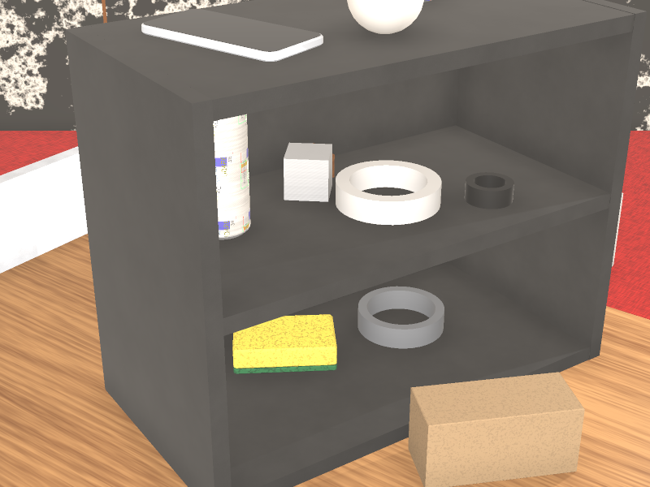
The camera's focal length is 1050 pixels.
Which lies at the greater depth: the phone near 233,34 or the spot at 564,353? the spot at 564,353
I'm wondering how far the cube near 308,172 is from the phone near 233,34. ~0.189 m
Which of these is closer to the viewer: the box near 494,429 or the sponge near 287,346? the box
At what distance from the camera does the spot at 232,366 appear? ~1.097 m
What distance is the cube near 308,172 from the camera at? ~1.020 m
